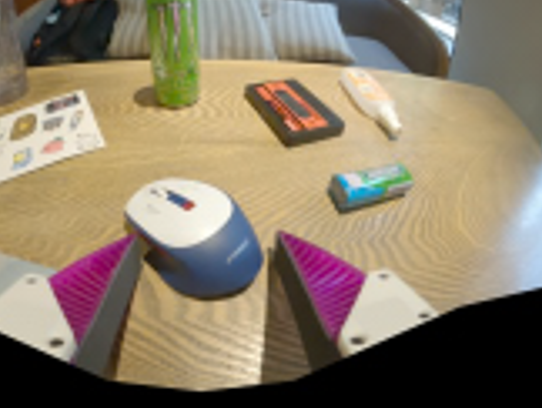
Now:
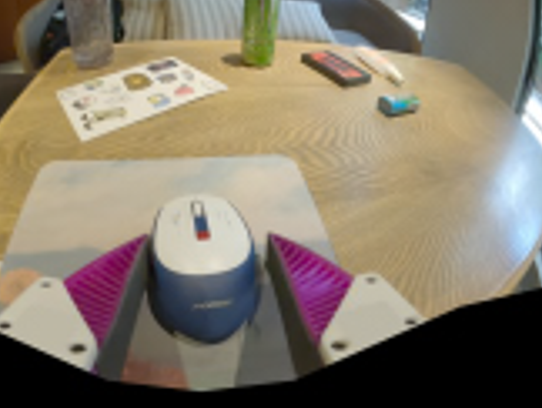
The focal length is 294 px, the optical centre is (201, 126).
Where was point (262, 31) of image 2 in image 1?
[171, 60]
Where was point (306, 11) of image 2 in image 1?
[318, 15]
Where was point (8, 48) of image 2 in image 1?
hidden
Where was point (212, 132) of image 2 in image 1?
[39, 218]
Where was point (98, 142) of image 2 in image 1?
out of view
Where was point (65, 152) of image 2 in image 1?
out of view
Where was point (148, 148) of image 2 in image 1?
out of view
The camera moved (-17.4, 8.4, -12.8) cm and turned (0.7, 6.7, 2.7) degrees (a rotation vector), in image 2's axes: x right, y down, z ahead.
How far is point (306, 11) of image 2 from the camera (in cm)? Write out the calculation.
In image 1: (318, 15)
Lens distortion: too large to triangulate
Depth by eye ≈ 127.6 cm
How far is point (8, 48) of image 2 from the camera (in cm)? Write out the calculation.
In image 1: hidden, so can't triangulate
Depth by eye ≈ 264.0 cm
